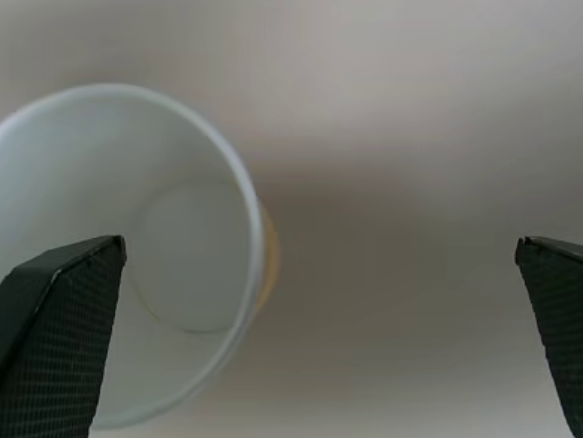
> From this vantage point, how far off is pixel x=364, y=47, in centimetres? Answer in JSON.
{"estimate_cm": 20.7}
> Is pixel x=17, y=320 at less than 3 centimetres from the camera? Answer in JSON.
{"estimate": false}
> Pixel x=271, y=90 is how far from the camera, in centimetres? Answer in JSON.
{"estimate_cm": 21.1}
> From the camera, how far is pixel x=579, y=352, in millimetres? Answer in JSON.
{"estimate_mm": 88}
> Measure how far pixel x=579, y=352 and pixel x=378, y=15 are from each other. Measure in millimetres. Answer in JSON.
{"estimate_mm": 150}
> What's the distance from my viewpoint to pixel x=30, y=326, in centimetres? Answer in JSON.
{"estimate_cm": 6.5}
